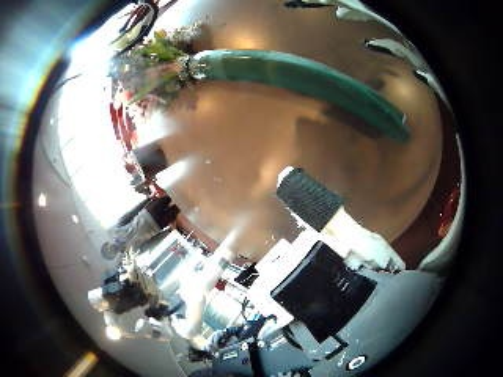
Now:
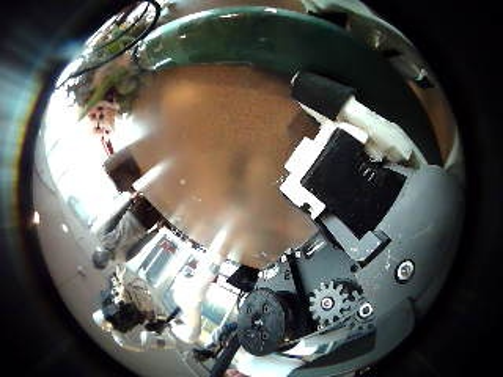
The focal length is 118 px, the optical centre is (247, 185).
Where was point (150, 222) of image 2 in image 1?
[164, 222]
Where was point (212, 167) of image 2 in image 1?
[233, 150]
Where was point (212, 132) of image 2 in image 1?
[235, 124]
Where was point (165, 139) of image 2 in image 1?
[198, 131]
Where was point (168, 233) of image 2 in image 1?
[180, 238]
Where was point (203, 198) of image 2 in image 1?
[223, 181]
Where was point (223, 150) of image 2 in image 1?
[242, 135]
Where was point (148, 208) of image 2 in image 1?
[164, 208]
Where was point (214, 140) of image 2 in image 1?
[236, 129]
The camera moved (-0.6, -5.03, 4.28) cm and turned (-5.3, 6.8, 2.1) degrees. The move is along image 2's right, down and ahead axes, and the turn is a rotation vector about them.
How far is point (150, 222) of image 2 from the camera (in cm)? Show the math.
Match in image 1: (164, 222)
Lens distortion: too large to triangulate
Estimated depth ~ 119.8 cm
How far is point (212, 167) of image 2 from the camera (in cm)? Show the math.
Match in image 1: (233, 150)
Lens distortion: small
With the camera's turn undone = (233, 150) rotated by (5.3, -6.8, -2.1) degrees = (216, 138)
Disparity in y = 138 - 167 = -29 px
Pixels from centre = 138 - 185 = -47 px
Depth = (focal length * move down - pixels from centre * move ahead) / disparity = (118 * (-5.03) - (-47) * 4.28) / (-29) = (-593.54 - (-201.16)) / (-29) = -392.38 / (-29) = 13.5 cm
